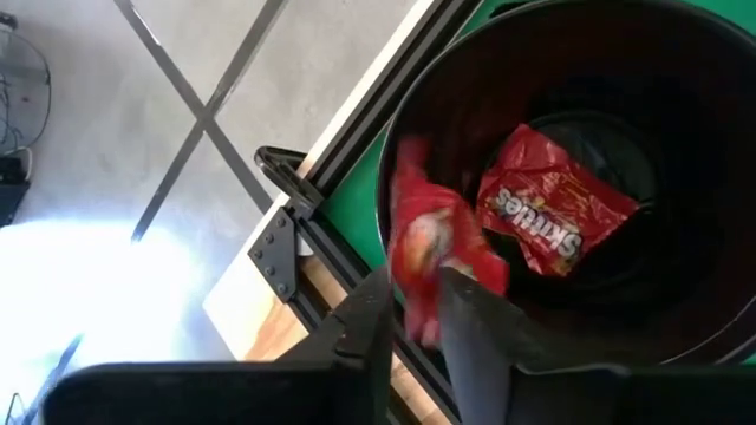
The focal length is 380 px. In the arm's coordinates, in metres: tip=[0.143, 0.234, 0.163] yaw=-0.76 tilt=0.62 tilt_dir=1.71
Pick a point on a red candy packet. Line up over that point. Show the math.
Red candy packet: at (547, 204)
Spot straight below the gripper: (516, 250)
Error right in the image ≈ 0.018 m
Error up in the image ≈ 0.029 m
Image right, in the arm's axes = (cos(yaw), sin(yaw)) = (cos(-0.76), sin(-0.76)) = (0.725, -0.689)
Image up, in the arm's axes = (-sin(yaw), cos(yaw)) = (0.689, 0.725)
Move = error right × image right + error up × image up = 0.018 × (0.725, -0.689) + 0.029 × (0.689, 0.725) = (0.033, 0.009) m
Target = tip + move = (0.143, 0.234) + (0.033, 0.009) = (0.176, 0.243) m
Length of the move = √(0.033² + 0.009²) = 0.034 m
Lined up before the move (within 0.02 m)? 0.034 ≥ 0.02, so no
